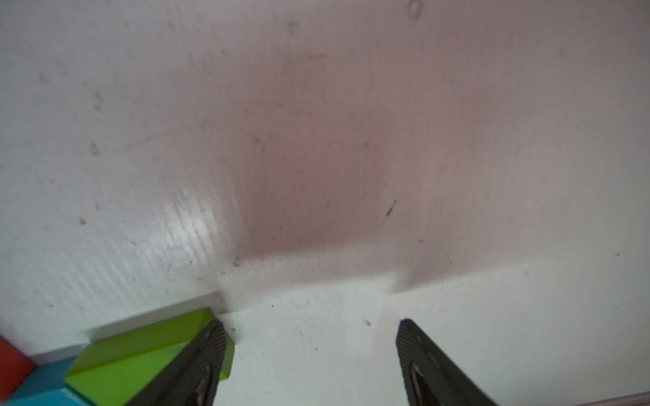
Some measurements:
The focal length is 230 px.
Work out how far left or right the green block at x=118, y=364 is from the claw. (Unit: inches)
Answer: 3.3 in to the left.
